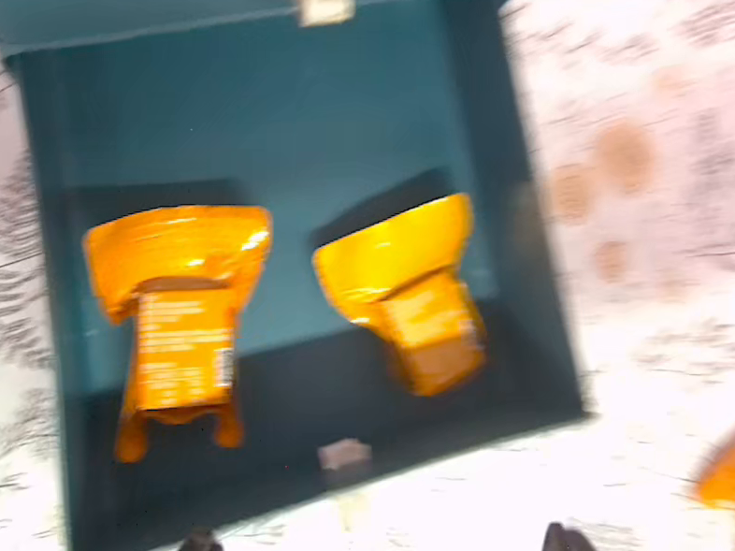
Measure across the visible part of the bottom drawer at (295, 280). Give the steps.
Actual size ≈ 19.2 cm
Edge pixels: (54, 315), (545, 244)
Apparent size = √((545 - 54)² + (315 - 244)²) = 496 px
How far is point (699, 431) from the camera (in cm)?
31.7
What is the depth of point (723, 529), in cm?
31.1
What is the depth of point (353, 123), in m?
0.289
